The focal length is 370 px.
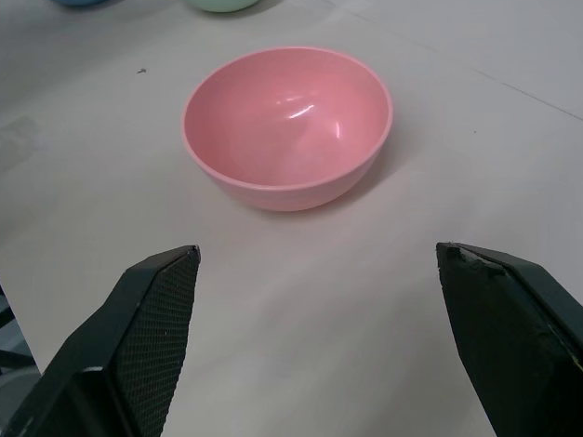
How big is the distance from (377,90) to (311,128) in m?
0.059

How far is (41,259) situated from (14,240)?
0.104 feet

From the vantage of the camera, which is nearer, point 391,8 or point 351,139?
point 351,139

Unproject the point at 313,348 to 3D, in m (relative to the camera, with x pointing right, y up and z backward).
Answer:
(0.012, -0.071, -0.200)

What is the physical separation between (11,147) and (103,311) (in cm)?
33.9

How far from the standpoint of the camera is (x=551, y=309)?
0.207 ft

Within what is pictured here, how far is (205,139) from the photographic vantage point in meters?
0.250

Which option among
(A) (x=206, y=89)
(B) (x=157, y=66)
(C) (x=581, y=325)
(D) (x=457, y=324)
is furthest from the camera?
(B) (x=157, y=66)

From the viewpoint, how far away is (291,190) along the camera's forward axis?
0.208 metres

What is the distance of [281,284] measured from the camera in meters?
0.226

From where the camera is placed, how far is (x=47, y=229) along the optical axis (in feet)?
0.864

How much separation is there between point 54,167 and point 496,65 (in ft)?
1.323

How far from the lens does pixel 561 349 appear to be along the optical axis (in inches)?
2.32

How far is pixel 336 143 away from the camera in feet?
0.909

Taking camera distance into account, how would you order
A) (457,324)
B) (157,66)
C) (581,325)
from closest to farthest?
1. (581,325)
2. (457,324)
3. (157,66)

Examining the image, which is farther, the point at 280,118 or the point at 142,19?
the point at 142,19

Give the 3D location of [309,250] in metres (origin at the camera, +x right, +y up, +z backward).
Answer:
(0.011, -0.021, -0.239)

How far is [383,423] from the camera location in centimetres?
16.0

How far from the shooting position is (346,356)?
0.193 metres

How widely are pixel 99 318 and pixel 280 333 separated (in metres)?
0.154

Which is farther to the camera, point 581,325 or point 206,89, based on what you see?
point 206,89

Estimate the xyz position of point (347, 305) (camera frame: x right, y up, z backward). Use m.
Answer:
(0.033, -0.051, -0.215)

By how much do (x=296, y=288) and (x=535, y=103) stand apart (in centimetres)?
26.0
